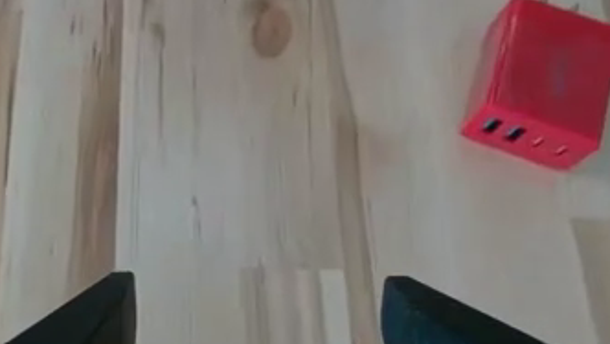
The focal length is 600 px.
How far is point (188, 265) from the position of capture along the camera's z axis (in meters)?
0.22

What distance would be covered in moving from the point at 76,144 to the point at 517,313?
186 millimetres

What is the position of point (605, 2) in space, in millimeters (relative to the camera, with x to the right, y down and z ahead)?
(137, -78, 308)

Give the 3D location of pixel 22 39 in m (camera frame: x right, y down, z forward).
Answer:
(-0.123, -0.058, 0.247)

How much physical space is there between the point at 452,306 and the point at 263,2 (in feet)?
0.69

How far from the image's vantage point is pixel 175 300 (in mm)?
217

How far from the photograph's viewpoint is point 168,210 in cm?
23.0

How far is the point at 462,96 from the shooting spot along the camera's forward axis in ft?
0.90

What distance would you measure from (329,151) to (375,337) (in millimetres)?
77

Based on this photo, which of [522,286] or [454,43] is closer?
[522,286]

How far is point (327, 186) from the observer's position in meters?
0.25

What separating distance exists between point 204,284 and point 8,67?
0.13 meters

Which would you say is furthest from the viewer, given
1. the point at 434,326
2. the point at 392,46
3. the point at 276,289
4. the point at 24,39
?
the point at 392,46

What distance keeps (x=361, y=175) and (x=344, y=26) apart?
7.2cm

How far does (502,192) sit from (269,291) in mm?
106

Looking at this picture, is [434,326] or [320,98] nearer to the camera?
[434,326]

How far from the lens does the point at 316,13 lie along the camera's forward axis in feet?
0.91

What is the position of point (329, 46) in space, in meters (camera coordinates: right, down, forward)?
(0.010, -0.055, 0.273)

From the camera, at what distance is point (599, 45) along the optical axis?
26.1 cm

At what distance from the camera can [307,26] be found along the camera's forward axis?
0.901ft

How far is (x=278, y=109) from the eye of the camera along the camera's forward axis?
25.6cm

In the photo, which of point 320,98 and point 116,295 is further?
point 320,98

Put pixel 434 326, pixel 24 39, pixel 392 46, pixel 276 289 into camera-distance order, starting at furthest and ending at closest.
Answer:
pixel 392 46 > pixel 24 39 > pixel 276 289 > pixel 434 326
